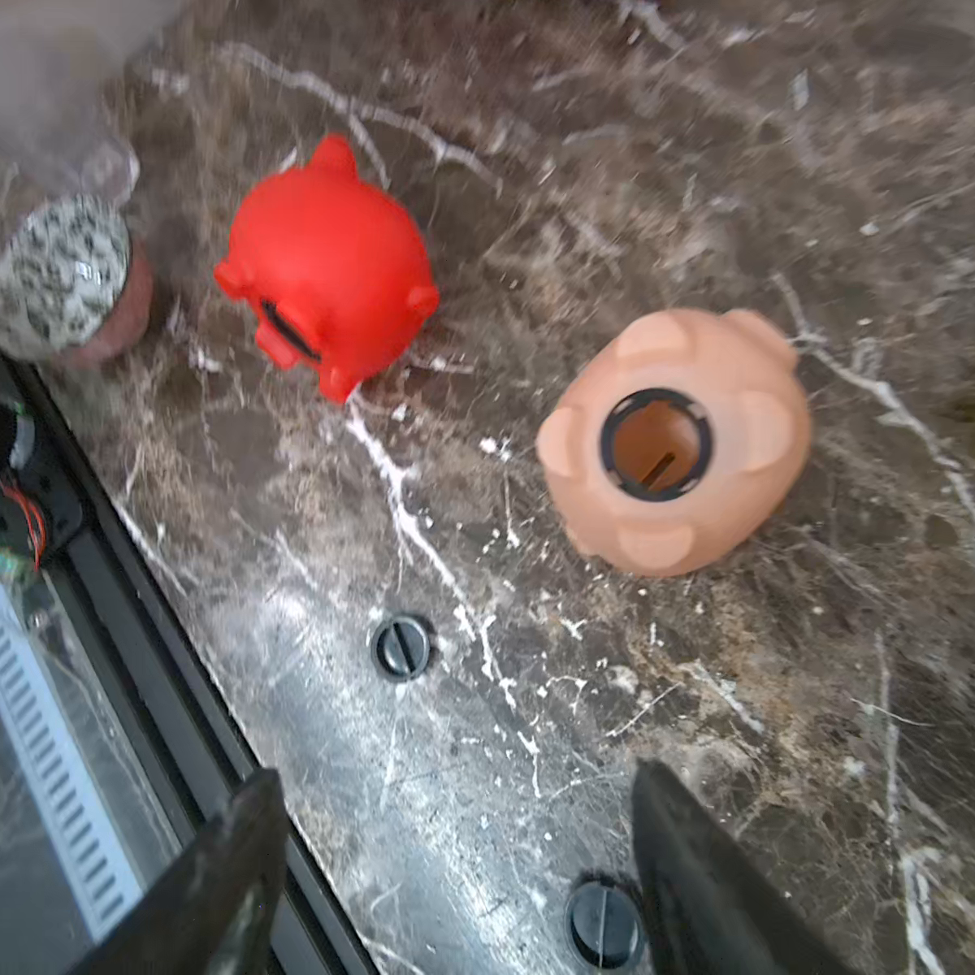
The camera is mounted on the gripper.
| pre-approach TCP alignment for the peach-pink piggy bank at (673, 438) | 88 millimeters right; 3 millimeters up |
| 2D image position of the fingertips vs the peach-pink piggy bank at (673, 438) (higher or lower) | lower |
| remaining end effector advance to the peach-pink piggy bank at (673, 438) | 148 millimeters |
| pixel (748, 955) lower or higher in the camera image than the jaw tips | lower |
